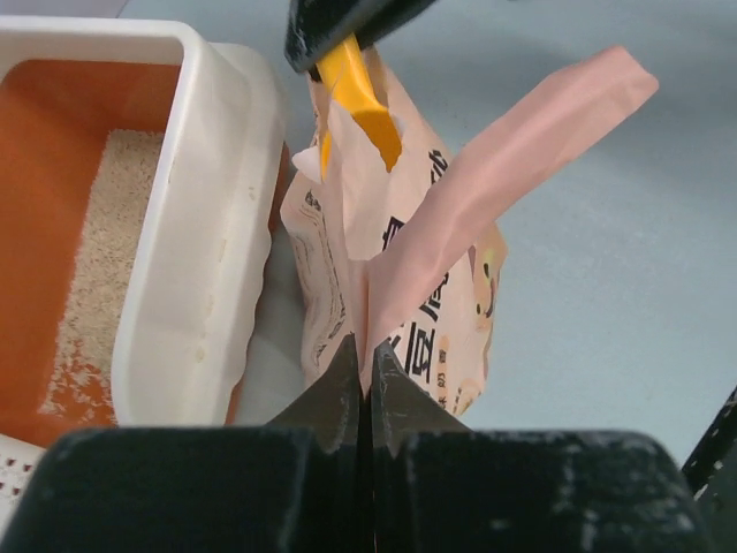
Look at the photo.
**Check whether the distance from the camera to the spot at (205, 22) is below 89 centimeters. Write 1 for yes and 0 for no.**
1

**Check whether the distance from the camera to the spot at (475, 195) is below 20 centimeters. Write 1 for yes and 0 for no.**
1

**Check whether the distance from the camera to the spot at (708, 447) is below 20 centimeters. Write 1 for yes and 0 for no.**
0

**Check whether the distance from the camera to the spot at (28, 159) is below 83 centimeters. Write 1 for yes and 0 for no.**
1

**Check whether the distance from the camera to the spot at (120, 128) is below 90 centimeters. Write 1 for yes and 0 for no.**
1

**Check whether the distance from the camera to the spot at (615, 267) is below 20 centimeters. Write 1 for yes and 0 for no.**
0

